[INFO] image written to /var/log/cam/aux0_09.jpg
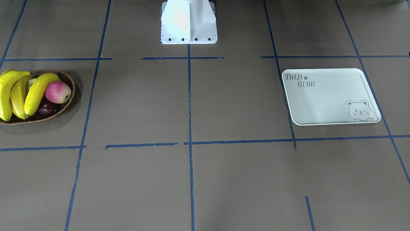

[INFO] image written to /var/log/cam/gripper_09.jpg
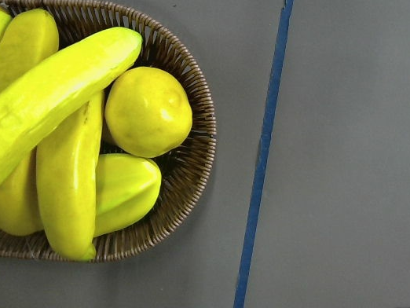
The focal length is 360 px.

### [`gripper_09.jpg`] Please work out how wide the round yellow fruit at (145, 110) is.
70 millimetres

